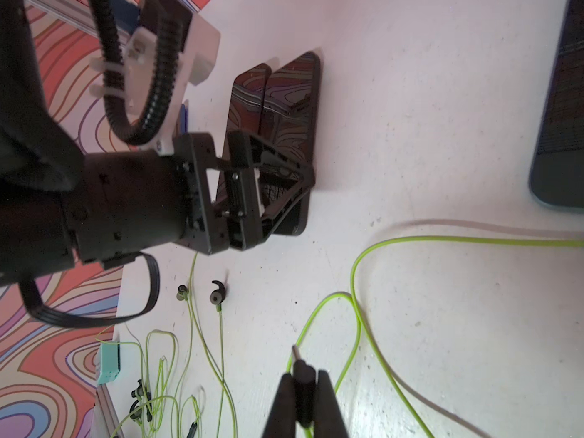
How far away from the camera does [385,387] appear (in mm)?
163

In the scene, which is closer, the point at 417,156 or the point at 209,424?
the point at 417,156

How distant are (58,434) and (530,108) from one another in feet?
3.135

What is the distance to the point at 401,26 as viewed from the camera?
19.0cm

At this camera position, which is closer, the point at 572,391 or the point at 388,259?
the point at 572,391

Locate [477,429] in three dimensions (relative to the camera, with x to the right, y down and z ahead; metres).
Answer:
(0.089, 0.095, 0.126)

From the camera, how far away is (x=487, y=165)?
0.139 meters

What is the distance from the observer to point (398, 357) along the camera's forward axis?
0.160 meters

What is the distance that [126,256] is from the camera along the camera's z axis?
0.585 ft

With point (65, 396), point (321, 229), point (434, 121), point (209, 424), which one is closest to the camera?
point (434, 121)

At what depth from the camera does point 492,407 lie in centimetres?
12.3

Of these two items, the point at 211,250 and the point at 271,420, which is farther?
the point at 211,250

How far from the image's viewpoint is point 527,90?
0.429 ft

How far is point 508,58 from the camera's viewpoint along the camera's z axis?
0.455 feet

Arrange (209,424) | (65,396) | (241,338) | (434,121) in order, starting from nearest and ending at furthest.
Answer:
(434,121), (241,338), (209,424), (65,396)

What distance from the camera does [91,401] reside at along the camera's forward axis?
0.678 metres

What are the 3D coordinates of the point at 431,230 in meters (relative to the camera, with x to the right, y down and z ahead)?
(0.080, 0.006, 0.156)

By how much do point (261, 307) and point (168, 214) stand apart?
0.125 meters

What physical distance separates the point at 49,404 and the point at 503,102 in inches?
35.91

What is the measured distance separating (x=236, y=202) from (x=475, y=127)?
0.143m

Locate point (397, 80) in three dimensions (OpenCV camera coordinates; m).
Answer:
(0.071, -0.086, 0.186)

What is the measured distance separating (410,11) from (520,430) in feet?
0.747

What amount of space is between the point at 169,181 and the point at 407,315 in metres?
0.164
